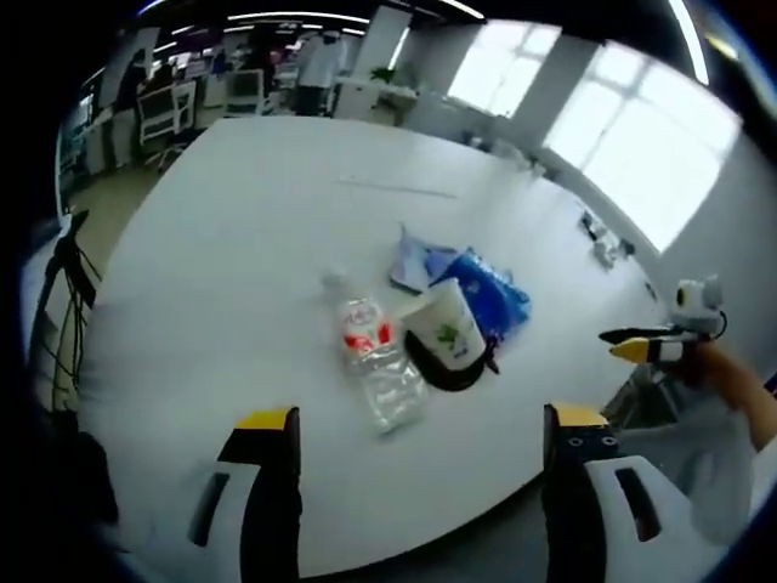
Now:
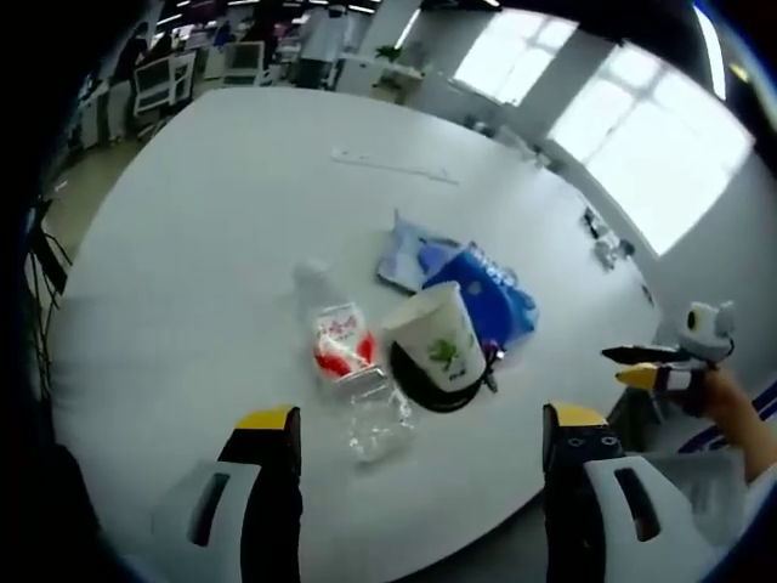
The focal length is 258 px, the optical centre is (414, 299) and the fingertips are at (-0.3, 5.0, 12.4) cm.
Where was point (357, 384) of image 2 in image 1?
[377, 363]
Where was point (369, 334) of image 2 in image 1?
[386, 322]
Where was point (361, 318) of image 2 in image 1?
[379, 309]
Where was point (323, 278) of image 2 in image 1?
[345, 281]
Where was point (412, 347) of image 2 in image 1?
[422, 333]
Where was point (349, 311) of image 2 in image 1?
[369, 304]
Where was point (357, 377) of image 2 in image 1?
[378, 357]
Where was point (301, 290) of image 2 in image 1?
[327, 291]
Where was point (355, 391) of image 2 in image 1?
[376, 369]
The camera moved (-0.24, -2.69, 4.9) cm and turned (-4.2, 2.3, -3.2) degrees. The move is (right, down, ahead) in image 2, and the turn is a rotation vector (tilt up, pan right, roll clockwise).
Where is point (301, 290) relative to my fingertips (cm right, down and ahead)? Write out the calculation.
Same point in image 1: (327, 291)
Lens distortion: small
Without the rotation = (327, 291) rotated by (4.2, -2.3, 3.2) degrees = (316, 266)
Parallax in y = 266 - 290 = -24 px
Pixels from centre = 266 - 299 = -33 px
Depth = (focal length * move down - pixels from centre * move ahead) / parallax = (258 * (-2.69) - (-33) * 4.9) / (-24) = (-694.02 - (-161.7)) / (-24) = -532.32 / (-24) = 22.2 cm
Right of the camera: about -10.4 cm
Down from the camera: about -0.8 cm
From the fingertips = (right, down, depth) - fingertips = (-10.4, -0.8, 22.2) - (-0.3, 5.0, 12.4) = (-10.1, -5.8, 9.8) cm
If I closed now, would that point be between the fingertips? no
